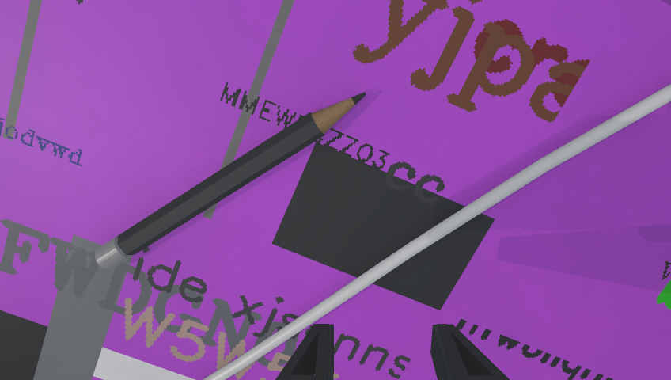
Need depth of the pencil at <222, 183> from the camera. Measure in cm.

15.0 cm

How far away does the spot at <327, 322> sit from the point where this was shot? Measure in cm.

17.7 cm

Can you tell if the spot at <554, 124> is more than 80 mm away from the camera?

Yes

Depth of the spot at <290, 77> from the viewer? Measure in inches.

5.8 in

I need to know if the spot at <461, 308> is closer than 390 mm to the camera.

Yes

